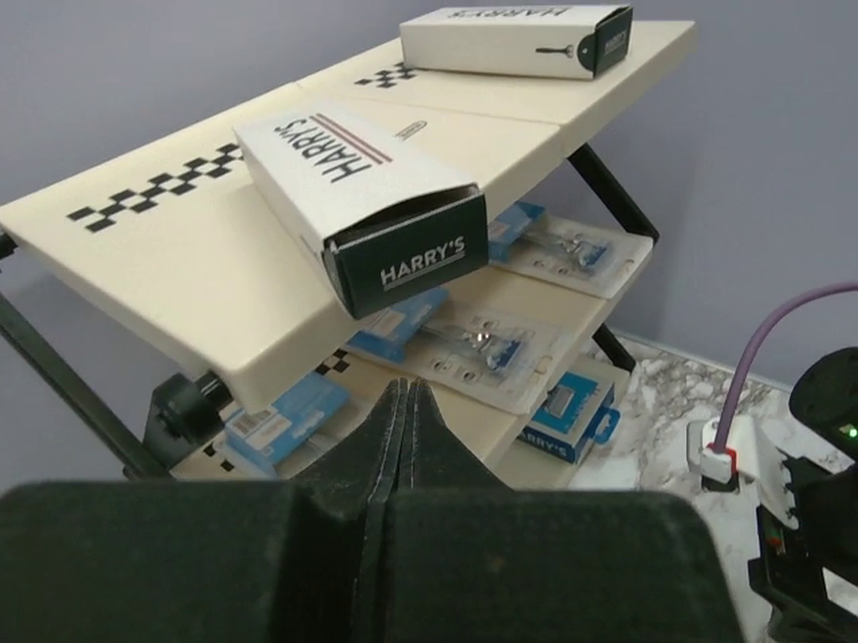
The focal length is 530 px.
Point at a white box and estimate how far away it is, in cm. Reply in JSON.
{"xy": [561, 40], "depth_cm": 34.2}
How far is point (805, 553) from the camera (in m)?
0.356
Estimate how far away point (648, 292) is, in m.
0.772
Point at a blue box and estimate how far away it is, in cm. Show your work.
Position in the image: (263, 436)
Edges: (242, 458), (319, 375)
Size in the image = √((319 − 242)² + (458 − 375)²) = 113 px
Real size ≈ 8.5 cm
Distance from the camera = focal length × real size ÷ size in the image = 530 × 8.5 ÷ 113 = 39.9 cm
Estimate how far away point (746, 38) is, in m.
0.530
